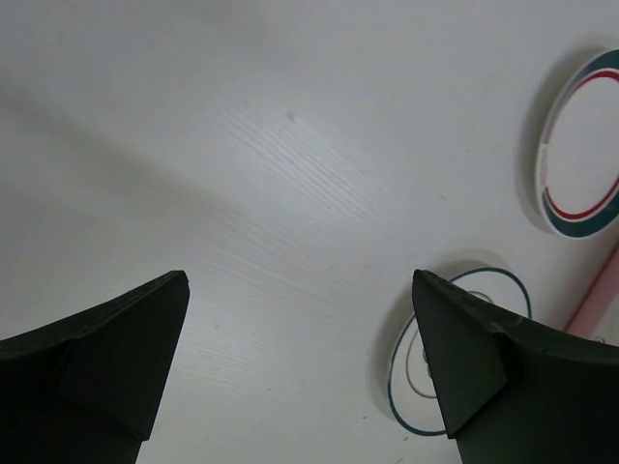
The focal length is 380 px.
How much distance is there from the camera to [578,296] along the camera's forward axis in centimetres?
44.6

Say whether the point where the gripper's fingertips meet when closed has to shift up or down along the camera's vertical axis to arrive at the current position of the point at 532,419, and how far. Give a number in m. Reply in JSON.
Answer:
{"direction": "down", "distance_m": 0.018}

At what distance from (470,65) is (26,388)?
12.91 inches

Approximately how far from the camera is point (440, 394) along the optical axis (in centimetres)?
12.1

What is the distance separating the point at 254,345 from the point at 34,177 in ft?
0.576

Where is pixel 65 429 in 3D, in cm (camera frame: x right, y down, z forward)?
(-5.1, 4.0, 7.8)

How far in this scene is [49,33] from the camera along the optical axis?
18.7 centimetres

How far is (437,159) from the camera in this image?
1.003 ft

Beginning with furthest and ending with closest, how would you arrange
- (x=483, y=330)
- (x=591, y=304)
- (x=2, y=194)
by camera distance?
(x=591, y=304)
(x=2, y=194)
(x=483, y=330)

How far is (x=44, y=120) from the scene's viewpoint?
19.6 cm

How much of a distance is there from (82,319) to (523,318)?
11.0cm

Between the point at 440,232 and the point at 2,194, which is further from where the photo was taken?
the point at 440,232

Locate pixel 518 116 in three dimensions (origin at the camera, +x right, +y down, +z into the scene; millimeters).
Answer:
(181, -106, 329)

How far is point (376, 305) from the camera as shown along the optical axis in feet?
1.052

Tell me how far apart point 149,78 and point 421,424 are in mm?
387

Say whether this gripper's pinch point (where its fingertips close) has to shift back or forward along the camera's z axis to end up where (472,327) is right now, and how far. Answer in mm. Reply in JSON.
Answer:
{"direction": "back", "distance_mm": 54}

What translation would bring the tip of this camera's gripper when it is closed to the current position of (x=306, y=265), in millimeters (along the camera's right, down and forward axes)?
(1, 5, 132)

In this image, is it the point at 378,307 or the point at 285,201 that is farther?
the point at 378,307

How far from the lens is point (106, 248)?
0.225 metres

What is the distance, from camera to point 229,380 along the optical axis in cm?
28.3

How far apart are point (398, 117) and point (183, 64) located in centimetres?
15.3

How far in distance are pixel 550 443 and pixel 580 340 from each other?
0.022 m

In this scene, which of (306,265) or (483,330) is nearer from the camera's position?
(483,330)

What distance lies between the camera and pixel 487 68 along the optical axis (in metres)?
0.301

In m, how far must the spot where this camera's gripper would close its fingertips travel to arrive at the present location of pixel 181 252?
0.122

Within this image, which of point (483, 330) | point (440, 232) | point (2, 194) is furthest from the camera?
point (440, 232)

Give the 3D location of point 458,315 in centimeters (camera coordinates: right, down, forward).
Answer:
(4.0, 2.2, 10.4)
